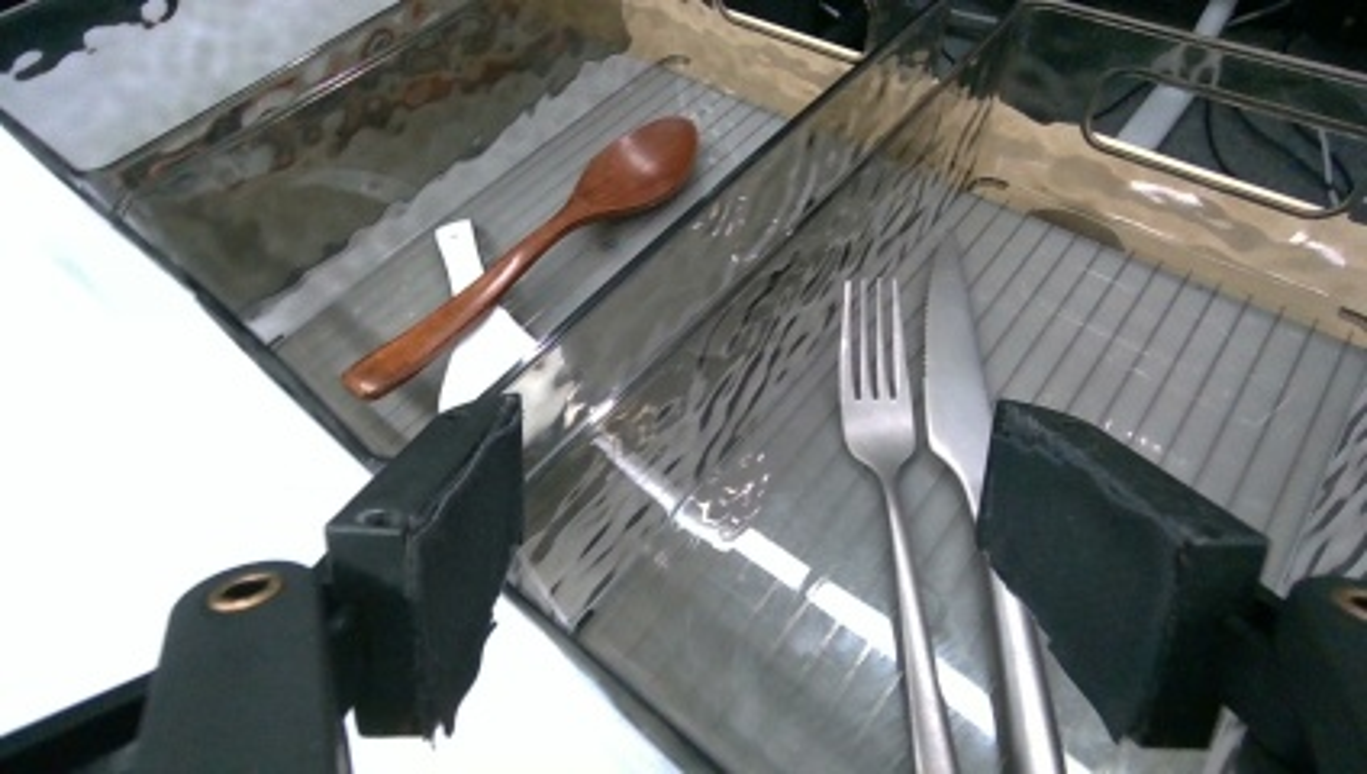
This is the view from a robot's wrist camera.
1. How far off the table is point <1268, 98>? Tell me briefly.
Its height is 57mm.
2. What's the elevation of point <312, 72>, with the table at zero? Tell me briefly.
It's 72mm up.
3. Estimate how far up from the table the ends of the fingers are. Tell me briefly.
The tips are 109mm up.
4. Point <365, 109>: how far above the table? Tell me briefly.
It's 51mm up.
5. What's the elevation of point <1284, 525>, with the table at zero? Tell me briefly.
It's 0mm up.
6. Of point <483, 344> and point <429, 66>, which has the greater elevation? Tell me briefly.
It's point <429, 66>.
